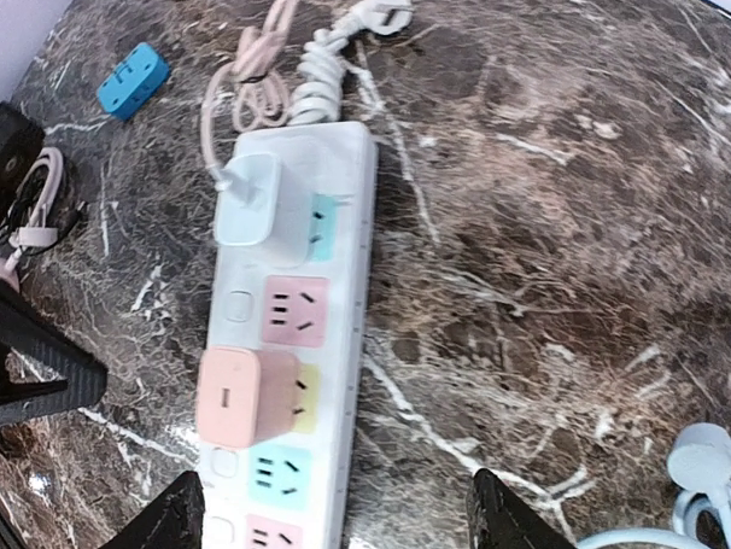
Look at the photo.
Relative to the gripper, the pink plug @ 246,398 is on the left.
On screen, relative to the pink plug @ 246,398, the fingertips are lower.
